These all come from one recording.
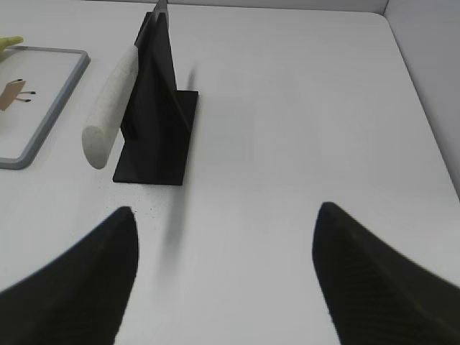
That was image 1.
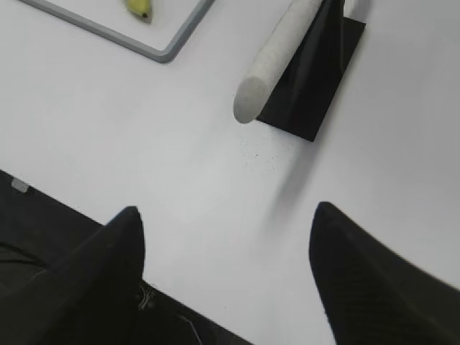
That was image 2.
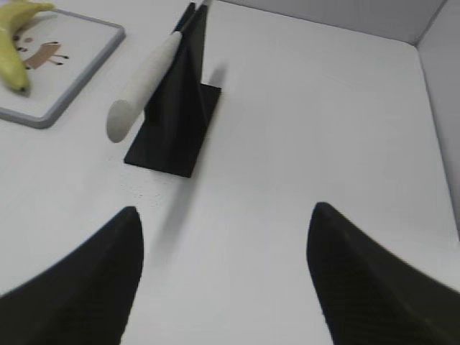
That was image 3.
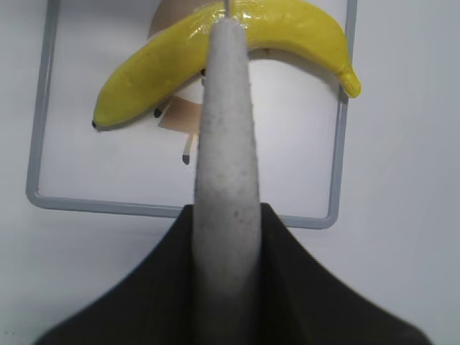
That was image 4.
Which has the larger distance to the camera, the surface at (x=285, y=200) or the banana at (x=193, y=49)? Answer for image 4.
the surface at (x=285, y=200)

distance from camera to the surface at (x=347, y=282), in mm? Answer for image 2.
90 mm

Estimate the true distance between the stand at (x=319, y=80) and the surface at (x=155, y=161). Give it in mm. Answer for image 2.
185 mm

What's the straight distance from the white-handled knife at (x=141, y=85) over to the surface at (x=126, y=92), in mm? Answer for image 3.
14 mm

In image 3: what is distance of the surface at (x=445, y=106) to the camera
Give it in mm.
507 mm

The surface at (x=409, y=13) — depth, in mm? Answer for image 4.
285 mm

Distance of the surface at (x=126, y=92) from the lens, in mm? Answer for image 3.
260 mm

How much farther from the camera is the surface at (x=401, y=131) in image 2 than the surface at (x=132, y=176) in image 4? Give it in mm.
84 mm

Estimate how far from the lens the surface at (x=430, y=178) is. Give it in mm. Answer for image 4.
288 mm

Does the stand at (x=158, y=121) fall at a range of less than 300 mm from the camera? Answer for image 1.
no

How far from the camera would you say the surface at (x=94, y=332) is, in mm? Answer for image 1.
85 mm

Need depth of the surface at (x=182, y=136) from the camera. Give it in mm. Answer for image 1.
435 mm

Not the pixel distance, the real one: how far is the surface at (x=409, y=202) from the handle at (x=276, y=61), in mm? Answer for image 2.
197 mm

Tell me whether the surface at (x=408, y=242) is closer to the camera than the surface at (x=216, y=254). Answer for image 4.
no

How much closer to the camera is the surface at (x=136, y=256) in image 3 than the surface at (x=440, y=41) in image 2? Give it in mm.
266 mm

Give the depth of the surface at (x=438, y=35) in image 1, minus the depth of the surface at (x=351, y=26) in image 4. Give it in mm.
186 mm

